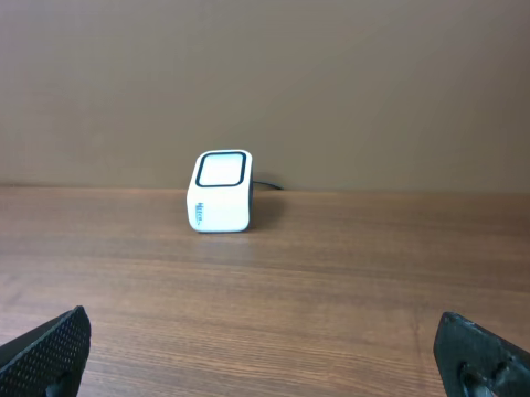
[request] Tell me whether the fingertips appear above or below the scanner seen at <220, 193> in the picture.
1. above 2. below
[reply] 2
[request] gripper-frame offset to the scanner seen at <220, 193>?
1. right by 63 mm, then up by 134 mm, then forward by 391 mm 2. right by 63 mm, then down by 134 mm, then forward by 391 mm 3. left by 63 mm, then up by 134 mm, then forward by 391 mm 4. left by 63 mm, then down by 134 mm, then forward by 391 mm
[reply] 4
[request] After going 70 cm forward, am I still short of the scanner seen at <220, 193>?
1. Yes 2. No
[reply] 2
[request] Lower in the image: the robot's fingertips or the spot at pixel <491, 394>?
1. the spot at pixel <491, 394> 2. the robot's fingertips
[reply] 1
